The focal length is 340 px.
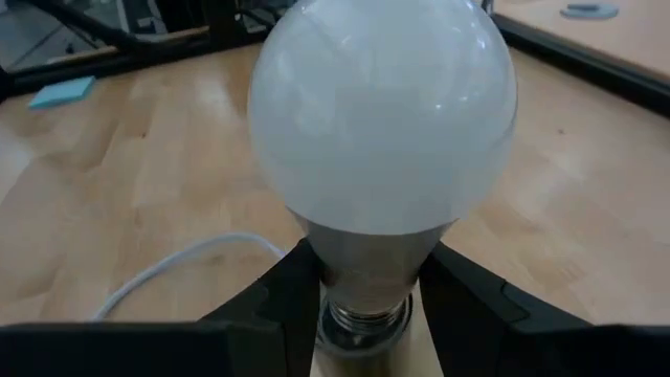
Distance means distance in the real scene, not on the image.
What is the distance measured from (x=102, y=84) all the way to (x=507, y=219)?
0.602 m

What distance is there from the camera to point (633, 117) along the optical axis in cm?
31.1

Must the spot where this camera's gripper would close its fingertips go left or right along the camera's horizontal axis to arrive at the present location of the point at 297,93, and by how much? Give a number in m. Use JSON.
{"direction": "left", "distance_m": 0.018}

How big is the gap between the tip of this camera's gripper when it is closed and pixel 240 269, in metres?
0.151

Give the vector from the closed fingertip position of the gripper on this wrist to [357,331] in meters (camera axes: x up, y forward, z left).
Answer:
(-0.032, 0.011, 0.004)

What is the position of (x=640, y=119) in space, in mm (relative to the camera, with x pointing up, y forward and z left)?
(64, 307, -275)

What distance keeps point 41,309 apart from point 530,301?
0.957ft

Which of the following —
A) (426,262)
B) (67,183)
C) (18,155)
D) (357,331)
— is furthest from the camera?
(18,155)

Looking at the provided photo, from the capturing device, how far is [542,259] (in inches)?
8.32

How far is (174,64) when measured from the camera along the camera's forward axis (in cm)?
56.0

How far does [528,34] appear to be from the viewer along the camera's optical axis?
43.2cm

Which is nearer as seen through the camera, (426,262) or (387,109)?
(387,109)

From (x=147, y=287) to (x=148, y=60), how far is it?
1.533ft

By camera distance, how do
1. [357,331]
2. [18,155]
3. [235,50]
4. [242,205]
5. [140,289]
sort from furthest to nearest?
[235,50]
[18,155]
[242,205]
[140,289]
[357,331]

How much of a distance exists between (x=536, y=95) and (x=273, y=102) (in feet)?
1.243

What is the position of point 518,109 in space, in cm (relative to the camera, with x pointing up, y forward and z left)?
(8.2, 34.3, -18.3)

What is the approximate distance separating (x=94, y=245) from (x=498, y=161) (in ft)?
0.995

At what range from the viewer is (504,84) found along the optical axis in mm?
62

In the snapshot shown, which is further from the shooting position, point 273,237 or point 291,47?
point 273,237

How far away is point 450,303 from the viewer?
0.080 metres

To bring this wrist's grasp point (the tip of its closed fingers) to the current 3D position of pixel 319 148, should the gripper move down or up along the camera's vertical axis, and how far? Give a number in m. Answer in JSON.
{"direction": "up", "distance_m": 0.026}

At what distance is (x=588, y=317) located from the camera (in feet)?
0.595

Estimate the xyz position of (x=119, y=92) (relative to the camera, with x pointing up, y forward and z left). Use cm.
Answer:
(14.4, 49.8, 32.2)

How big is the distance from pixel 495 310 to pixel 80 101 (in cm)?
60.9

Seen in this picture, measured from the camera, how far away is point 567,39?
455 mm

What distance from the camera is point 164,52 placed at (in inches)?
21.99

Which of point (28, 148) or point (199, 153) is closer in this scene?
point (199, 153)
